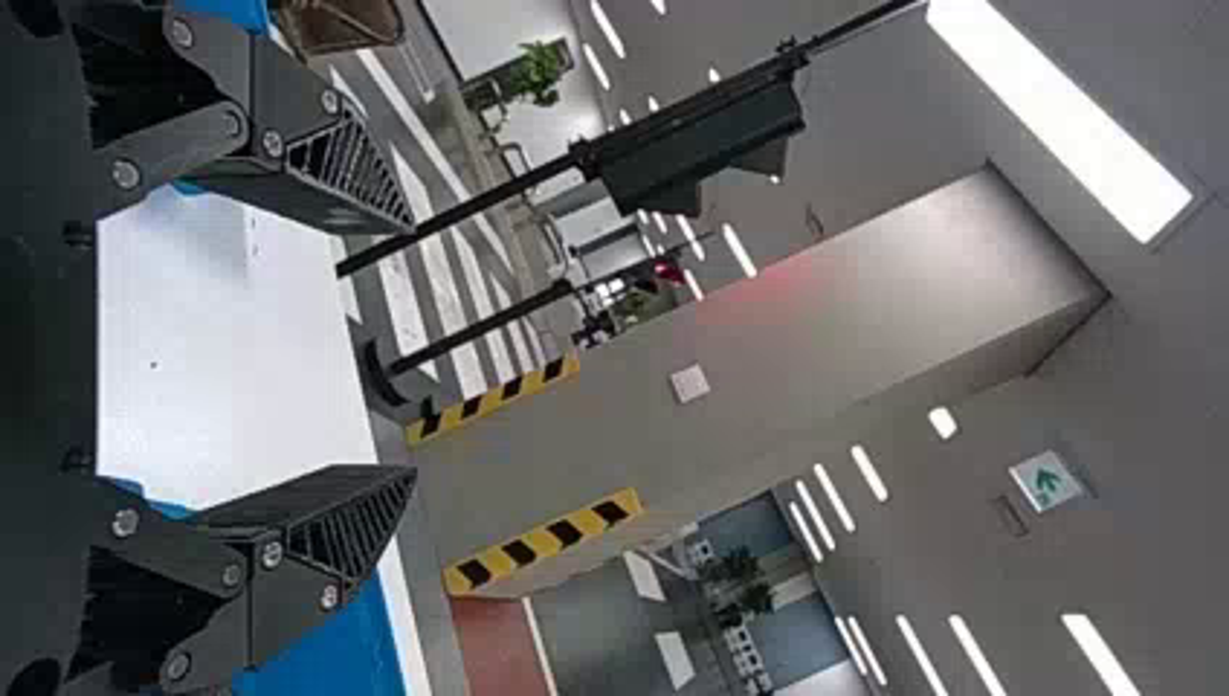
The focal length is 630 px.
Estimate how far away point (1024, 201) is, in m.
2.502
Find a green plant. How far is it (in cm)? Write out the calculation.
Location: (540, 65)
Edge pixels: (531, 101), (543, 44)
Apparent span = sqrt((543 - 531)^2 + (101 - 44)^2) = 58 px
True span: about 65.0 cm
Depth = focal length * true span / apparent span = 630 * 65.0 / 58 = 706.0 cm
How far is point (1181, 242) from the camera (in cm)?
193.3
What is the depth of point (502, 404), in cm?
262.8
